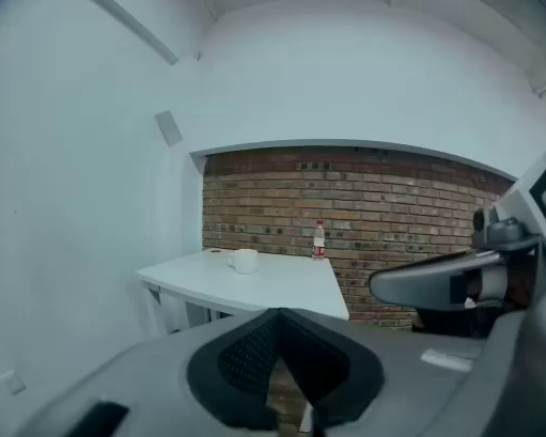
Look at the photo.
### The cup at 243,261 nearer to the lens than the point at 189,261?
Yep

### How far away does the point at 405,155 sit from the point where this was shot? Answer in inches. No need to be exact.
Approximately 32 inches

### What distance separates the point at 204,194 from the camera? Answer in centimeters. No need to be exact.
Approximately 113 centimeters

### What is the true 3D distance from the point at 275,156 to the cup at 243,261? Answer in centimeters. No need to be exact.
Approximately 70 centimeters

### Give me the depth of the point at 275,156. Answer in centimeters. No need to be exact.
Approximately 101 centimeters

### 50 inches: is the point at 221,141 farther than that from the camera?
Nope

